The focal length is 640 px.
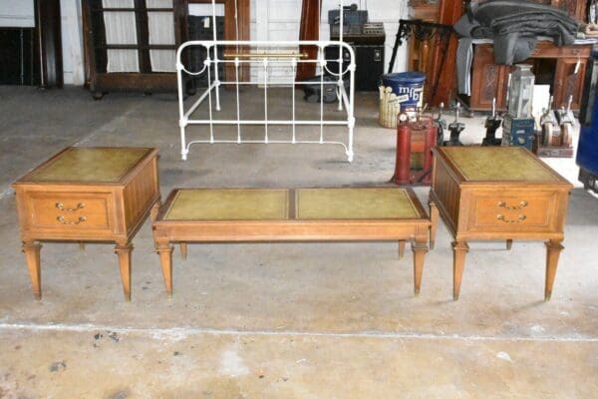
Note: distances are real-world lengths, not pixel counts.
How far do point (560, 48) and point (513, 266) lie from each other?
452 centimetres

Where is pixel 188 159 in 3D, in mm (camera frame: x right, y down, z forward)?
(-966, -354, 5578)

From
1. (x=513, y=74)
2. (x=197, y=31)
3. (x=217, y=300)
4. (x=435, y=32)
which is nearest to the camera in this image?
(x=217, y=300)

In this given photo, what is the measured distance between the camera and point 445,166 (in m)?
3.23

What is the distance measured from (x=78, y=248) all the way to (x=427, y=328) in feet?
6.79

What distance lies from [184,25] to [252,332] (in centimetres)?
633

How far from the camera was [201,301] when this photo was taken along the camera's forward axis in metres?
3.08

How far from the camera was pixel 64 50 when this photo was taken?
9383 millimetres

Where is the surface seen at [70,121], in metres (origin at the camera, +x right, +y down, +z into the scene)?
(-2.56, -0.88, 7.12)

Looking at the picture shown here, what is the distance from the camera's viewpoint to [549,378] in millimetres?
2467

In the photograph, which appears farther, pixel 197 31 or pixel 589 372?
pixel 197 31

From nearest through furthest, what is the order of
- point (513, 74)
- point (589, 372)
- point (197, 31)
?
1. point (589, 372)
2. point (513, 74)
3. point (197, 31)

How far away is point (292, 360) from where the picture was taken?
259 centimetres

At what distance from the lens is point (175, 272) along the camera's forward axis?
341 cm

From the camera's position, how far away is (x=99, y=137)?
6418 mm

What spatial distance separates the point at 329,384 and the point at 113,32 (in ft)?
22.8

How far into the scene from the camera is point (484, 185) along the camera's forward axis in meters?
2.81

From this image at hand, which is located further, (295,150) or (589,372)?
(295,150)

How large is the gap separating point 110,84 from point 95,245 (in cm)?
514

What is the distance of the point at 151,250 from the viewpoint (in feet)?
12.2

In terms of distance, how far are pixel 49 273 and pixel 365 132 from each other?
3.91 metres

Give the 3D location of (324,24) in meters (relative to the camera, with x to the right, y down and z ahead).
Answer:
(0.36, -2.50, 9.07)

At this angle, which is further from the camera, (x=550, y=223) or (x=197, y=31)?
(x=197, y=31)
